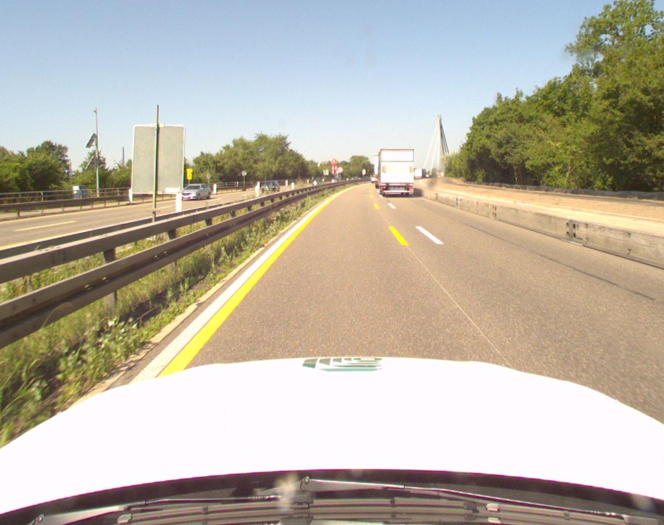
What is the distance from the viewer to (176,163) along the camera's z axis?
11322 millimetres

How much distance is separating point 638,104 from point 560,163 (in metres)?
14.3

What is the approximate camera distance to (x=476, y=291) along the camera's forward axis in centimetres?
645

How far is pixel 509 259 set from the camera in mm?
8830

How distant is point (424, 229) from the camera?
13559mm

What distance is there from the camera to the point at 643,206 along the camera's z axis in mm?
17684

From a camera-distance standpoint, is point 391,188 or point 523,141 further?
point 523,141

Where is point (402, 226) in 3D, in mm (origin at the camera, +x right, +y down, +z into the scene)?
(2092, -1091, 14603)

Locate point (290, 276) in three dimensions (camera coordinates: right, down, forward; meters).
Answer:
(-0.63, 0.17, 7.56)

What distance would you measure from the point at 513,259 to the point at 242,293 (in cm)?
495

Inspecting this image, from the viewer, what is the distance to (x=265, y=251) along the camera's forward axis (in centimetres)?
1000

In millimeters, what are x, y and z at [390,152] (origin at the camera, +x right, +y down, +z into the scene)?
(3970, -7434, 32545)

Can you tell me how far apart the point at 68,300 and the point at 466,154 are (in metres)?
70.3

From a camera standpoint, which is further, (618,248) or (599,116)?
(599,116)

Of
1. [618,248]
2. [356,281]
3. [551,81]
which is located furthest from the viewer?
[551,81]

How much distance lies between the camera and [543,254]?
9.32m

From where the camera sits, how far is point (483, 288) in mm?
6579

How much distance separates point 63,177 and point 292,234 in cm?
3135

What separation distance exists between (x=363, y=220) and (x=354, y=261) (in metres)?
8.21

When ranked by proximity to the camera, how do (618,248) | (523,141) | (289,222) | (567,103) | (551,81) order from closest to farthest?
1. (618,248)
2. (289,222)
3. (523,141)
4. (567,103)
5. (551,81)

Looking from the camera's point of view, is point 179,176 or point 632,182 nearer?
point 179,176

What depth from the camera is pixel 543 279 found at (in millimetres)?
7115

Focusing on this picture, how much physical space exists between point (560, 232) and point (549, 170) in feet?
100
